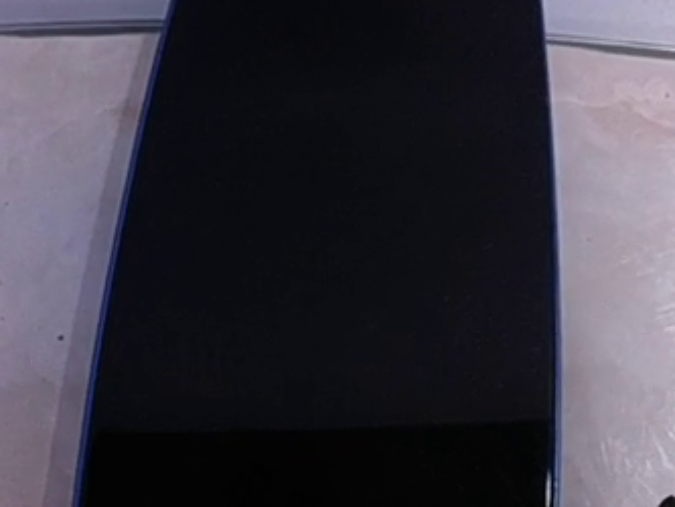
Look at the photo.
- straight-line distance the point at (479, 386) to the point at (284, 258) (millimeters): 35
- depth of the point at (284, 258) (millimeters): 110
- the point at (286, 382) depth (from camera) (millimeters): 104
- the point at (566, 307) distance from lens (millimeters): 121
